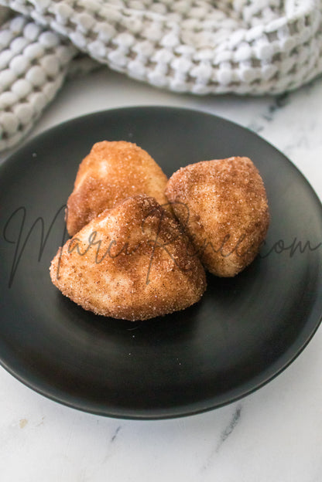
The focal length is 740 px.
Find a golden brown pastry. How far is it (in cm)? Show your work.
Position in the image: (129, 264)
Opposite edges: (52, 263), (200, 264)
Span in the image = √((200 - 52)² + (264 - 263)²) = 148 px
Physical span ≈ 8.0 cm
Distance from the camera = focal length × physical span / span in the image = 740 × 8.0 / 148 = 40.0 cm
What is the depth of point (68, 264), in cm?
40.0
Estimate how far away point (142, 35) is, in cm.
49.9
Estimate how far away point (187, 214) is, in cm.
41.4
